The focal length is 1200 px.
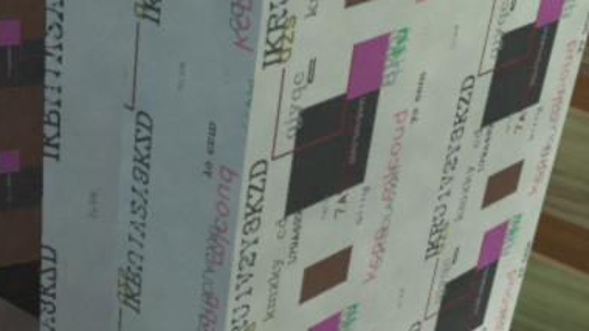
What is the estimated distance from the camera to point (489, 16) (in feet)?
1.369

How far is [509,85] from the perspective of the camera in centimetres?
45.0

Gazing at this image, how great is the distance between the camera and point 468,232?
1.560 ft

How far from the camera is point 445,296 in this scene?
0.484 metres

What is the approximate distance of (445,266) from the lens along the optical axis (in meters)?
0.473

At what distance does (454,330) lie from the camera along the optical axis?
19.85 inches

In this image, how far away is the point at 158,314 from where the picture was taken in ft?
1.299

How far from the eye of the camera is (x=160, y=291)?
0.392m

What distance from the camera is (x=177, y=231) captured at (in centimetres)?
37.6
